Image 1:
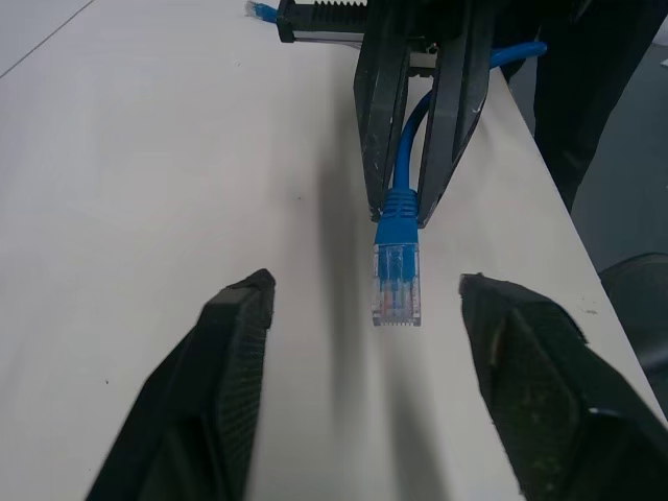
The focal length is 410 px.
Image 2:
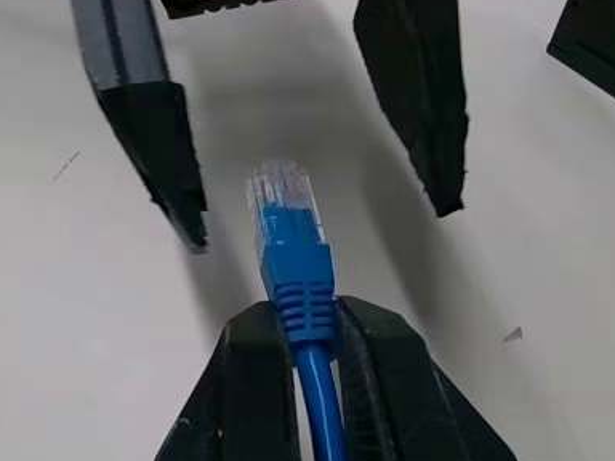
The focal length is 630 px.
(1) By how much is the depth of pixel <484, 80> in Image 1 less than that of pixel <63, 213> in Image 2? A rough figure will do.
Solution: 8 cm
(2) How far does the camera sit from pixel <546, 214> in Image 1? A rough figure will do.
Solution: around 21 cm
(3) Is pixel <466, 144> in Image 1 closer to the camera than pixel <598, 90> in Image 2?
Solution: yes
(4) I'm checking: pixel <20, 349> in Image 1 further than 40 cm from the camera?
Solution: no
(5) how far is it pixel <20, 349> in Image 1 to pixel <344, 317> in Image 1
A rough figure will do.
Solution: around 13 cm
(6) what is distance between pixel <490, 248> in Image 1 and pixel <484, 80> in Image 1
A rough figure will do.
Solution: around 10 cm
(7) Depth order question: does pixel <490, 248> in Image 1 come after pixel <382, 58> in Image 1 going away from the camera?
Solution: yes
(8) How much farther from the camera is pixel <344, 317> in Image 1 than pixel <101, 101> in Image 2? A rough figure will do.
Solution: 5 cm
